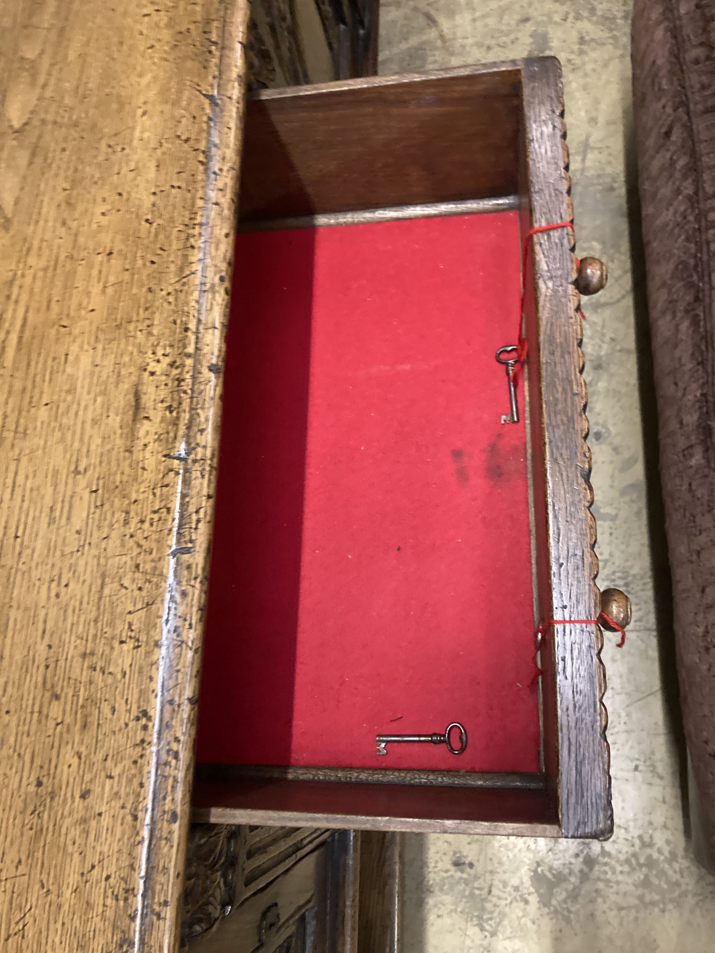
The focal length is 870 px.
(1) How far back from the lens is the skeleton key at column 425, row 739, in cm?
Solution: Maybe 61.4 cm.
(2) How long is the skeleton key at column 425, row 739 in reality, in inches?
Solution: It measures roughly 2.5 in.
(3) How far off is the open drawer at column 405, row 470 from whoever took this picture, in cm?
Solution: Around 67.7 cm.
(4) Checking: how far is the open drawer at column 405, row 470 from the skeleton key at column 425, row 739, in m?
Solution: About 0.201 m apart.
